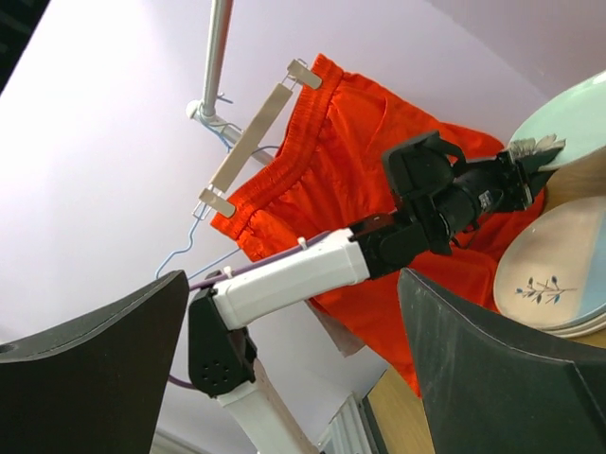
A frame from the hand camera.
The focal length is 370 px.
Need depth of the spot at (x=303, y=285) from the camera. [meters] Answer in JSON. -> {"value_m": 0.43}
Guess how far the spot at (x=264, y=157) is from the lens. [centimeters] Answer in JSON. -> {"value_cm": 60}
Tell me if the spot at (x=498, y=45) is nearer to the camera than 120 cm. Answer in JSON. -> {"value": true}
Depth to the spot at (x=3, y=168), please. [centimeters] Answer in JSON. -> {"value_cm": 69}
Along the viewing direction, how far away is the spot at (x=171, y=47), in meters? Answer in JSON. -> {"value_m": 0.67}
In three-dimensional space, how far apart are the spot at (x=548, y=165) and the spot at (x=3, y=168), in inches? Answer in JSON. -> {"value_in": 35}
